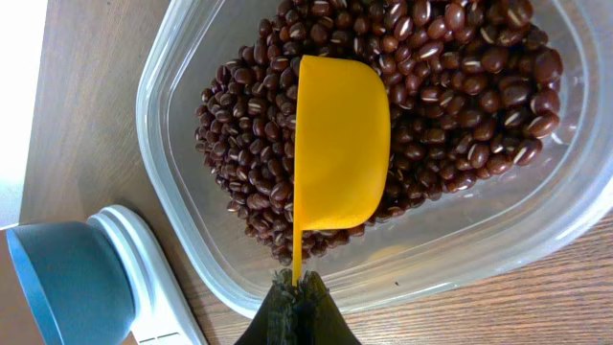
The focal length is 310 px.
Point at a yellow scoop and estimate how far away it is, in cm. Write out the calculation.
Pixel: (341, 154)
Endpoints: (295, 170), (385, 175)
Apparent span = √((385 - 295)² + (175 - 170)²) = 90 px
Actual span ≈ 2.9 cm
Distance = focal length · actual span / apparent span = 310 · 2.9 / 90 = 10.0 cm
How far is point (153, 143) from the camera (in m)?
0.145
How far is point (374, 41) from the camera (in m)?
0.104
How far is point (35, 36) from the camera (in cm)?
41.9
